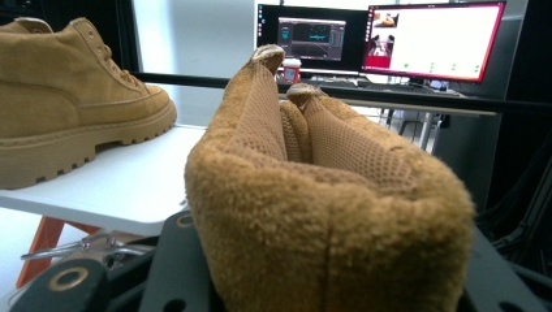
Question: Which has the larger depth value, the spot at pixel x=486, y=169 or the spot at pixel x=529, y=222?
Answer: The spot at pixel x=486, y=169

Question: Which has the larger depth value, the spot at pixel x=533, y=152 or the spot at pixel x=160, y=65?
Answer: The spot at pixel x=160, y=65

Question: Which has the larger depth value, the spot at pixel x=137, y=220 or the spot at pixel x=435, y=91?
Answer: The spot at pixel x=435, y=91

